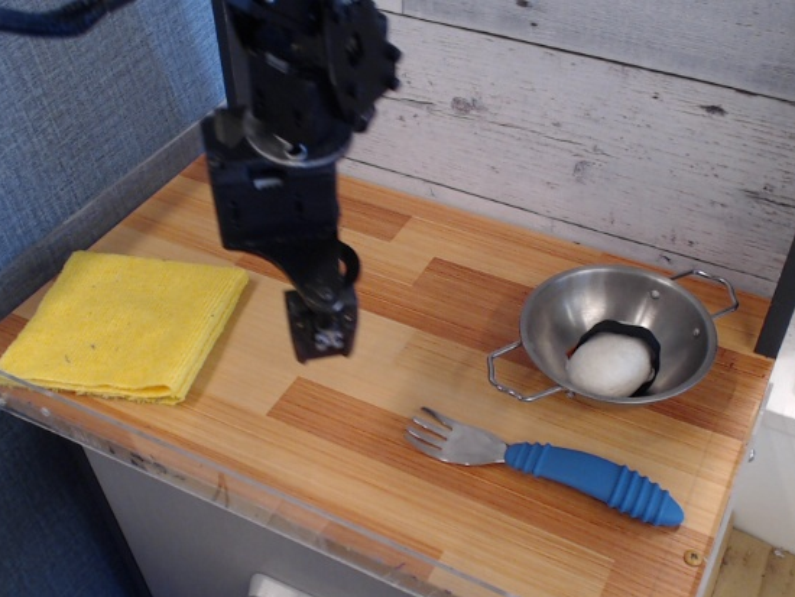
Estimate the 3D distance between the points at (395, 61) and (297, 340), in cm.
12.0
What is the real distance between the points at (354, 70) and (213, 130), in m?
0.06
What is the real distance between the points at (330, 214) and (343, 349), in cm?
6.7
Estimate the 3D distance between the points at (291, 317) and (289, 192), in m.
0.05
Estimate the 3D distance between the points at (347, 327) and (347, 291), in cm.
1.8
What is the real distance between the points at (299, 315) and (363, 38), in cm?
11.4
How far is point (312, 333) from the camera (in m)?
0.36
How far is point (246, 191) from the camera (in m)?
0.33
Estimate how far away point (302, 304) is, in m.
0.35
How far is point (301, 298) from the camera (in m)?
0.35
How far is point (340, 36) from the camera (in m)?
0.27
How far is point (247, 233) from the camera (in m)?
0.34
